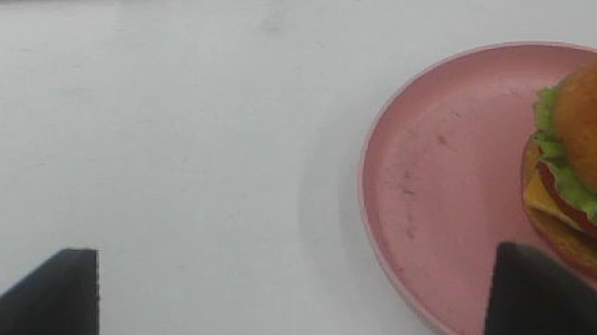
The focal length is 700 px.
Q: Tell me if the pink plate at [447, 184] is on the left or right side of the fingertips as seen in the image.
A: Right.
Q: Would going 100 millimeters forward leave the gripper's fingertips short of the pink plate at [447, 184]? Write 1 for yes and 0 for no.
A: 1
